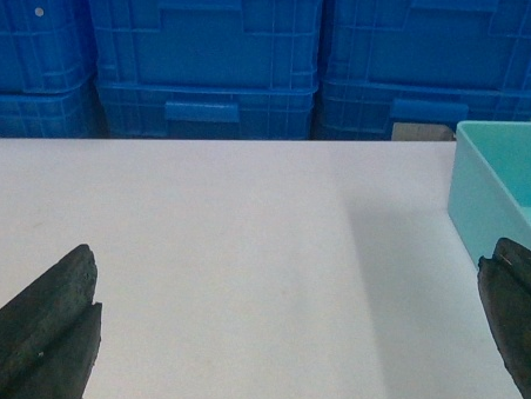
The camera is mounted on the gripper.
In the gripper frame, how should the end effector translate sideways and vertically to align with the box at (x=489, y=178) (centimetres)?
18.9cm right / 15.6cm down

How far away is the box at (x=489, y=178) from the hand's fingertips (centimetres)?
35.0cm

